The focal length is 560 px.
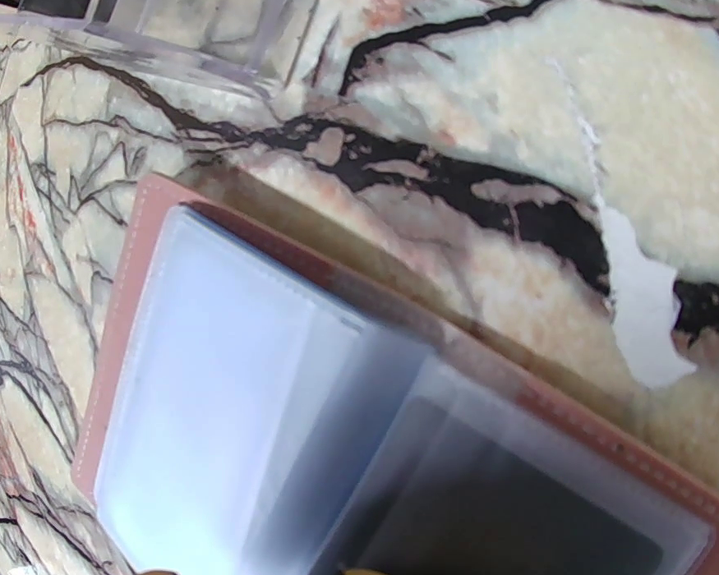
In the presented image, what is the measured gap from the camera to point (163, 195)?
0.143 m

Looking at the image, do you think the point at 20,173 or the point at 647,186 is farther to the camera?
the point at 20,173

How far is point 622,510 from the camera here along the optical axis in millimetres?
71

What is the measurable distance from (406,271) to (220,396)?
0.046 metres

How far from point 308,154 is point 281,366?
47mm

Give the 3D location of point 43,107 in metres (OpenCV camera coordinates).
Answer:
(-0.131, -0.078, 0.197)

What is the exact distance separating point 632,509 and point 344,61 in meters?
0.104

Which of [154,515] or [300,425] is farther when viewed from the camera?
[154,515]

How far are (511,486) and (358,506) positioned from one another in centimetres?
2.9

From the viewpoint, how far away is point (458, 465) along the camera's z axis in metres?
0.086

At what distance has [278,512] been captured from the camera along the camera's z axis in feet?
0.335

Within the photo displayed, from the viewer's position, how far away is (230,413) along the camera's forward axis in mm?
109

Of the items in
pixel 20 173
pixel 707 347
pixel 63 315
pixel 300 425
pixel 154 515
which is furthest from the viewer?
pixel 20 173

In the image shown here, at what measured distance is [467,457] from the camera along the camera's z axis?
0.085 meters

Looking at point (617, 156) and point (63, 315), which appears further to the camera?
point (63, 315)

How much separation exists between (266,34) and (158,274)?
0.215 ft

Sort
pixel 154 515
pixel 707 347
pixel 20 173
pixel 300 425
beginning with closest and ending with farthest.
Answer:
pixel 707 347 < pixel 300 425 < pixel 154 515 < pixel 20 173

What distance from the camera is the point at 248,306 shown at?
0.106 metres

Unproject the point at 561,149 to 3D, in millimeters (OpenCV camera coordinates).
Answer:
(36, -23, 89)

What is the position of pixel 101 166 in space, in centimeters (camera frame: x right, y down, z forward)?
(-8.5, -4.1, 16.7)

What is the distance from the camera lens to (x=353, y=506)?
0.315 ft

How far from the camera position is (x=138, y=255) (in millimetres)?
150

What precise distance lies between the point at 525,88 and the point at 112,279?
0.131 metres
